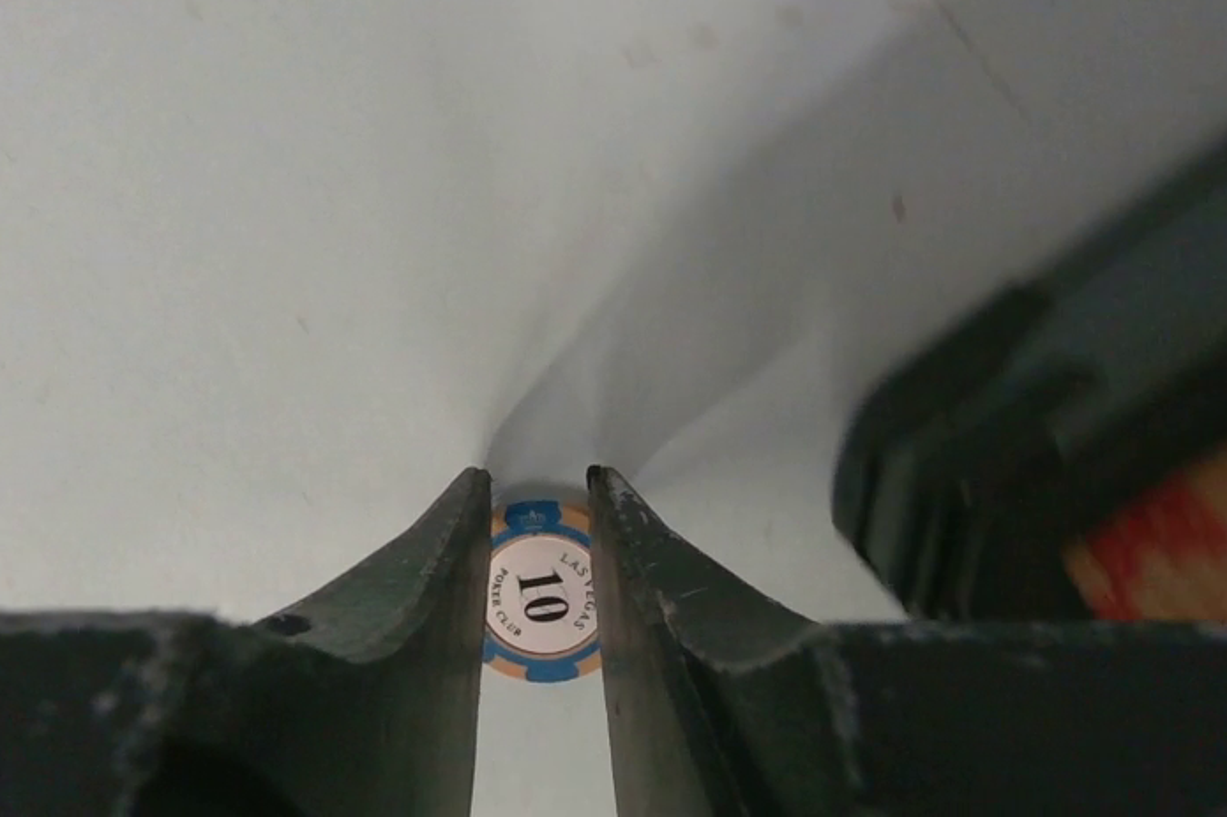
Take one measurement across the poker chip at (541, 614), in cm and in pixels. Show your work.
Real size ≈ 3.8 cm
Edges: (541, 500), (541, 682)
Apparent size = 682 − 500 = 182 px
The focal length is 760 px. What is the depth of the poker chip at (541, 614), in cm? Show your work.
Distance = focal length × real size / apparent size = 760 × 3.8 / 182 = 15.9 cm
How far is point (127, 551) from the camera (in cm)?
15.6
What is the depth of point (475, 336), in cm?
14.3
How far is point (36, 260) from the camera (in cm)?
14.3
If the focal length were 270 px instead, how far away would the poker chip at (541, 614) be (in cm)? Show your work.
Distance = focal length × real size / apparent size = 270 × 3.8 / 182 = 5.6 cm
